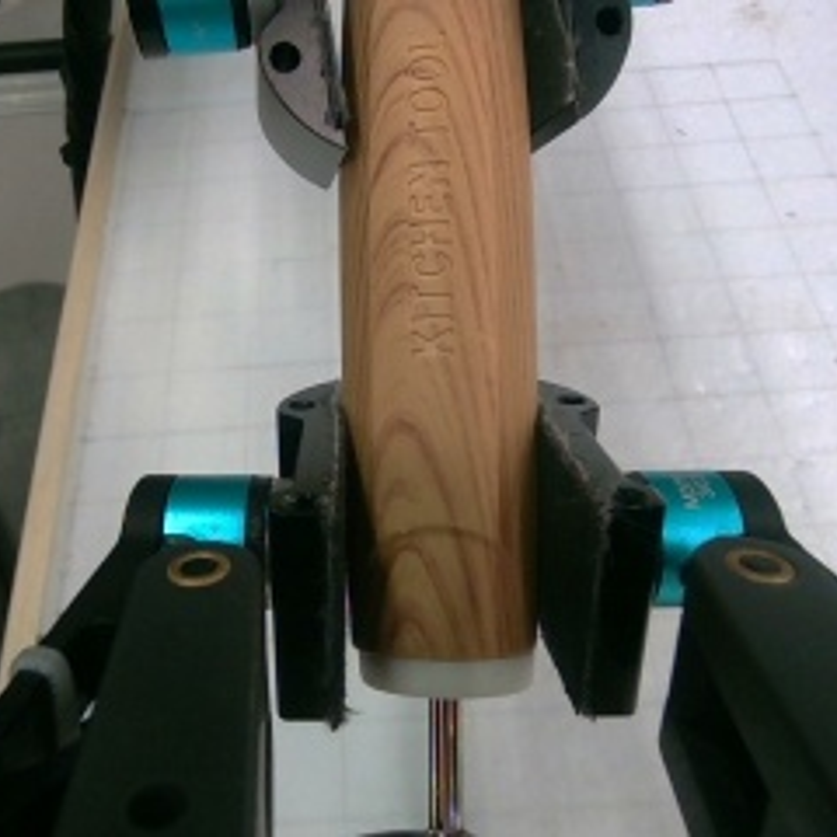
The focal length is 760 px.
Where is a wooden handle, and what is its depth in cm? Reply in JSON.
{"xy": [437, 172], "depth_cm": 8.9}
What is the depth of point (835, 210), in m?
0.237
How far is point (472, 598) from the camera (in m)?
0.086
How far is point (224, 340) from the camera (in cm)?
22.9
